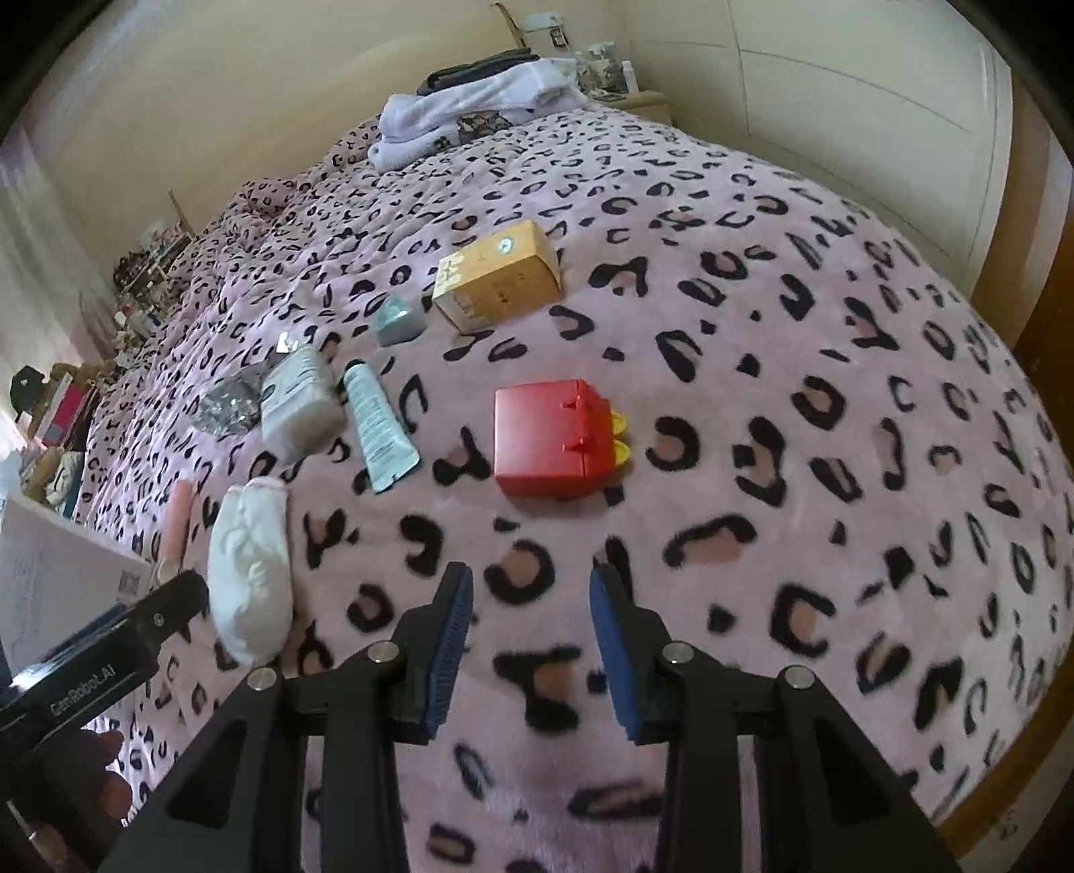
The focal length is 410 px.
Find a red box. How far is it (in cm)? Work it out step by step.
Location: (548, 437)
Opposite edges: (493, 439), (620, 439)
Size in pixels = 620 - 493 = 127 px
True size ≈ 6.4 cm
Depth = focal length × true size / size in pixels = 410 × 6.4 / 127 = 20.7 cm
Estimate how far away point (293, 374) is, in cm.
27.9
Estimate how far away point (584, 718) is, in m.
0.156
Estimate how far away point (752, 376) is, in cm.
21.1
